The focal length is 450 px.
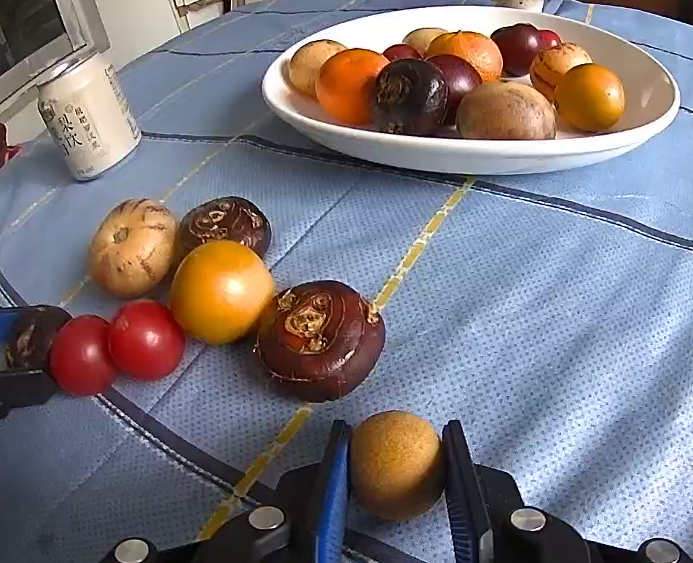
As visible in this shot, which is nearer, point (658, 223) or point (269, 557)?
point (269, 557)

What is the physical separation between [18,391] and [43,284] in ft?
0.340

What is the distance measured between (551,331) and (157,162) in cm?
27.2

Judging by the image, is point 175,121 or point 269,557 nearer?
point 269,557

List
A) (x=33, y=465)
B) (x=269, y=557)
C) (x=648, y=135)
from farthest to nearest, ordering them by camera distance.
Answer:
(x=648, y=135), (x=33, y=465), (x=269, y=557)

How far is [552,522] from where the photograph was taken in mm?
66

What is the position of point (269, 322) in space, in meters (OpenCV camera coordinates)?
(-0.025, 0.013, 0.145)

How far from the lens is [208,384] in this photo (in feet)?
0.509

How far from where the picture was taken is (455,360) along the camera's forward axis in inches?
5.63

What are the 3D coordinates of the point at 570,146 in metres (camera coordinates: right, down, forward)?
(0.088, -0.056, 0.158)

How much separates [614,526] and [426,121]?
0.582 feet

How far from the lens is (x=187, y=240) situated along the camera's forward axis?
0.181m

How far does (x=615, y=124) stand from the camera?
0.206 meters

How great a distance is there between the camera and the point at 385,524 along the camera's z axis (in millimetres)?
110

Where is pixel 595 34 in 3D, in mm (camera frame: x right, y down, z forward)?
(182, -196, 268)

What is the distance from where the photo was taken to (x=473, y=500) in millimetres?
76

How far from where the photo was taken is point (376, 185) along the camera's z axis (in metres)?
0.217

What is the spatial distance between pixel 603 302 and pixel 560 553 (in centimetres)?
11.5

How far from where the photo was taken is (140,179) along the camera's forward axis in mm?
279

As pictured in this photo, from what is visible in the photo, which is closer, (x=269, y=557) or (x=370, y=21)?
(x=269, y=557)

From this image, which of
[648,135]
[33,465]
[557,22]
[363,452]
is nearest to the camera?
[363,452]

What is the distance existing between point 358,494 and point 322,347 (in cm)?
4.6
